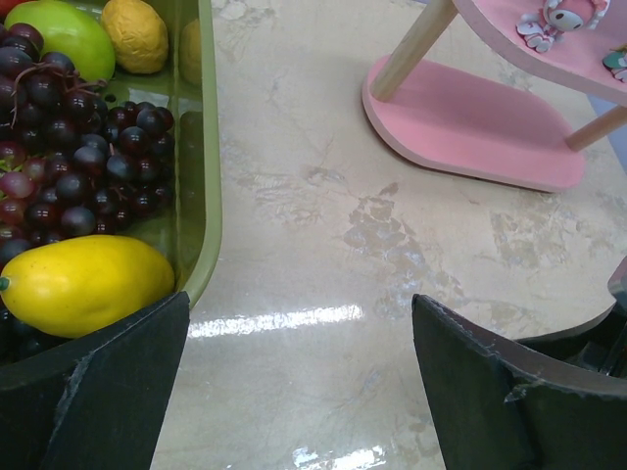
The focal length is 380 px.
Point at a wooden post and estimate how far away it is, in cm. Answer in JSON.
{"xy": [421, 41], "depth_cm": 40.4}
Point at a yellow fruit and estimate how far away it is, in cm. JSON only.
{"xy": [71, 288], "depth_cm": 20.6}
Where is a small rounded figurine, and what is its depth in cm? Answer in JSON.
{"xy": [560, 17], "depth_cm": 30.9}
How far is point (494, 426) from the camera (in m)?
0.079
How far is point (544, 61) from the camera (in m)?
0.334
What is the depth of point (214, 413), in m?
0.309
